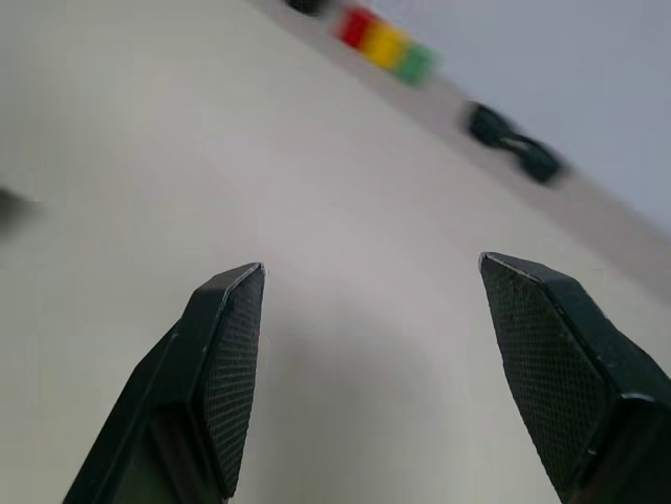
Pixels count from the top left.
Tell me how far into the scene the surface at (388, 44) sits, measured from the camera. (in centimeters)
The surface at (388, 44) sits about 51.4 cm away.

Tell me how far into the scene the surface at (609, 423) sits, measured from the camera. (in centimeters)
The surface at (609, 423) sits about 5.7 cm away.

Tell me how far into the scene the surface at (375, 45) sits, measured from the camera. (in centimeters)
The surface at (375, 45) sits about 52.3 cm away.

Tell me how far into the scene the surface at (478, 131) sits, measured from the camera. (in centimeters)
The surface at (478, 131) sits about 49.5 cm away.

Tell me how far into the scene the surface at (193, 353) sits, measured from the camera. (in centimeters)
The surface at (193, 353) sits about 6.4 cm away.

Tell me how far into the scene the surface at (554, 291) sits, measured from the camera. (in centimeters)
The surface at (554, 291) sits about 7.2 cm away.

